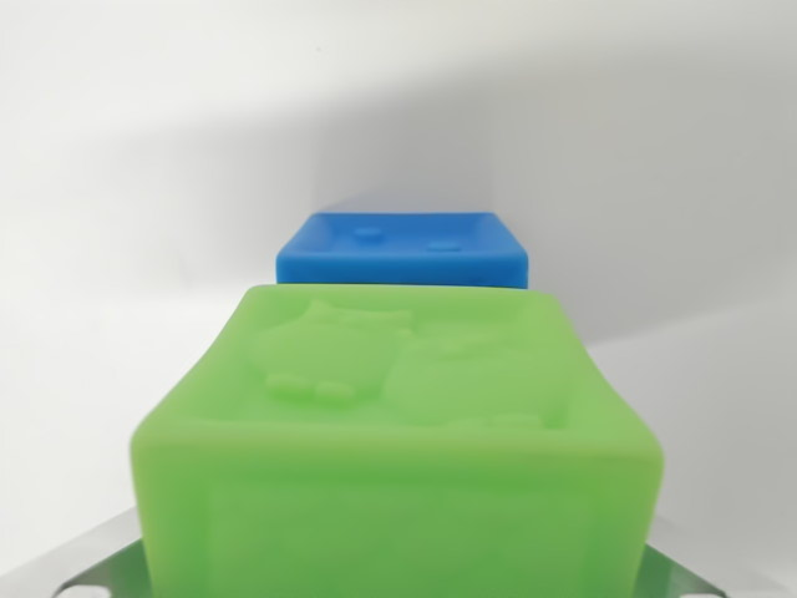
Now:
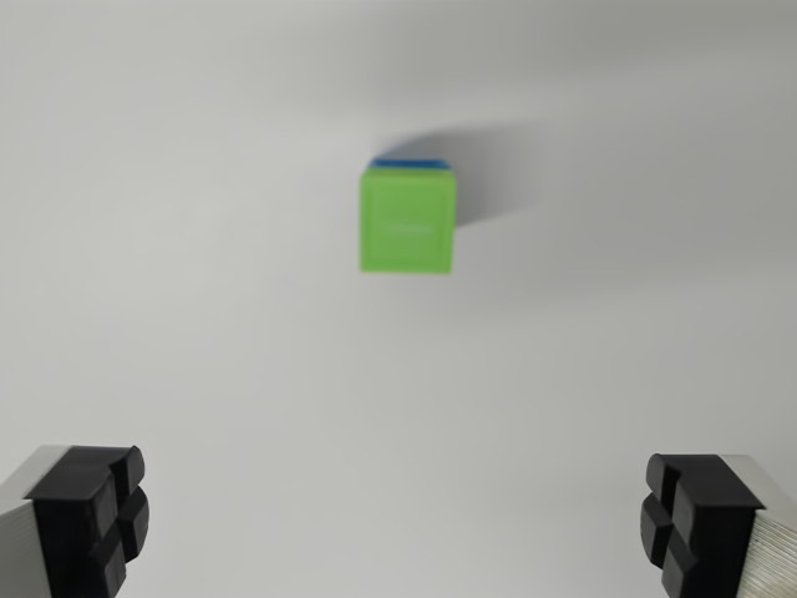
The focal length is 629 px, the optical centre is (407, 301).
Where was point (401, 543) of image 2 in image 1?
out of view
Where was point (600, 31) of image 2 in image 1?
out of view
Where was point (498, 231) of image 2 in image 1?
[625, 373]
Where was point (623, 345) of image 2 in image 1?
out of view
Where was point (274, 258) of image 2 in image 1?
[100, 433]
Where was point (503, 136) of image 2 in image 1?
[650, 151]
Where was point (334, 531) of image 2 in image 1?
out of view
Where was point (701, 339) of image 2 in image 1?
out of view
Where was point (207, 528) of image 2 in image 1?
out of view
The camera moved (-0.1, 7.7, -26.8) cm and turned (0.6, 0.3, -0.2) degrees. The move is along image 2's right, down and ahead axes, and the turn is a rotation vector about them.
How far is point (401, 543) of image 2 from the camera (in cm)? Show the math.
Match in image 1: out of view, so can't triangulate
Depth by eye ~ 54.4 cm
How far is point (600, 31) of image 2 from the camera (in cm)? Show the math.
Match in image 1: out of view, so can't triangulate
Depth by eye ~ 42.5 cm
